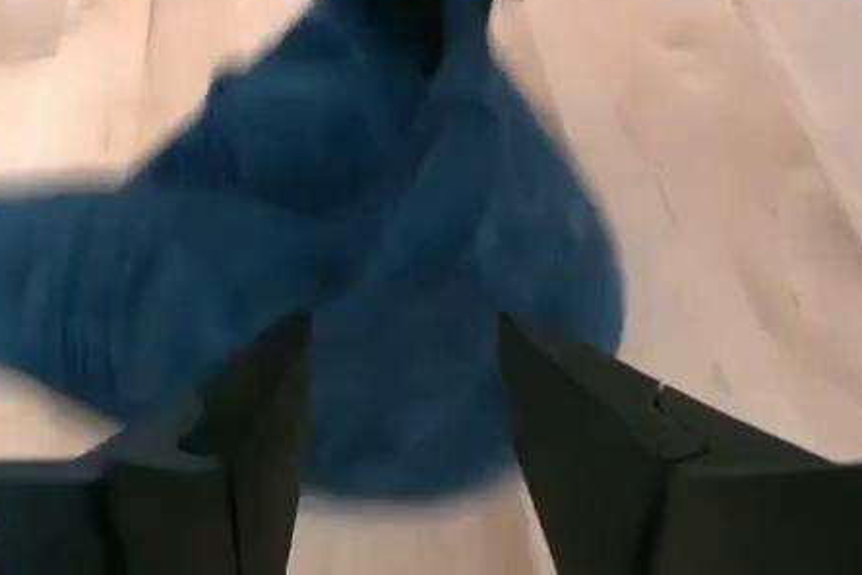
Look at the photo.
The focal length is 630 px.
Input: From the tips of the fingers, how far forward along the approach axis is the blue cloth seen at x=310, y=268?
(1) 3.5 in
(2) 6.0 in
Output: (1)
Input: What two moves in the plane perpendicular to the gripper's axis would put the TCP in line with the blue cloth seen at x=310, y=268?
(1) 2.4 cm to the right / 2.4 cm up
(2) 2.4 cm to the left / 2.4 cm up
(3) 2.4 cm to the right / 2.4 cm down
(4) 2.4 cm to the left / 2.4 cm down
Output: (4)
